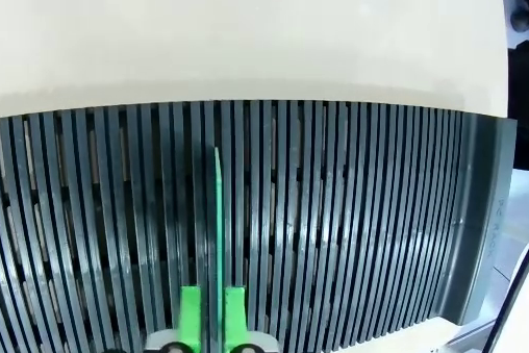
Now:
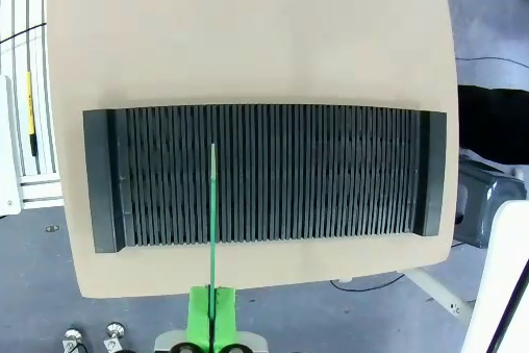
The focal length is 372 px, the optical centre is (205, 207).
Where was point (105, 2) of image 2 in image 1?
out of view
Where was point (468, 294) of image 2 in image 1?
hidden
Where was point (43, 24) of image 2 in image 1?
out of view
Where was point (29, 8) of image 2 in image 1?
out of view
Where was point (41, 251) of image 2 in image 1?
out of view
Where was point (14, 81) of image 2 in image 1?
out of view
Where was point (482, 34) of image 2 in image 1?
hidden
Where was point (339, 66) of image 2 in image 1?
[340, 18]
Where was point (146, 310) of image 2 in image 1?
hidden
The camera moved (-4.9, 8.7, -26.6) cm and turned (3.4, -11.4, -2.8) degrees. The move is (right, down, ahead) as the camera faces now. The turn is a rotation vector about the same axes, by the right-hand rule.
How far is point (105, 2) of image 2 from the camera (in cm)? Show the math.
Match in image 1: out of view, so can't triangulate
Estimated depth: about 42.9 cm
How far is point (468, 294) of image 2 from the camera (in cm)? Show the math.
Match in image 1: hidden, so can't triangulate
Estimated depth: about 157.7 cm
